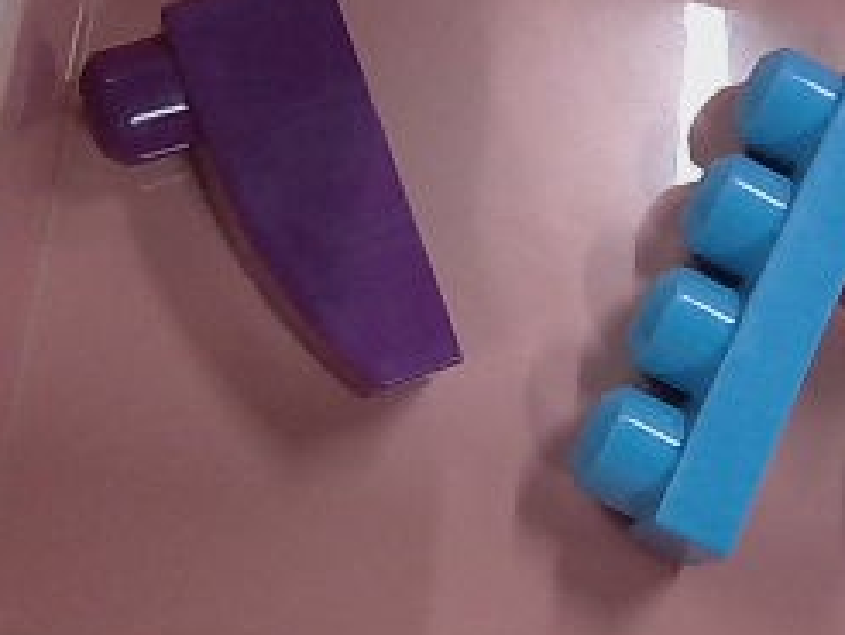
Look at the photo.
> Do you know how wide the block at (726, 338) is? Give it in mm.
36 millimetres.
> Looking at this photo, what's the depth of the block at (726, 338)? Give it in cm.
36.7 centimetres.
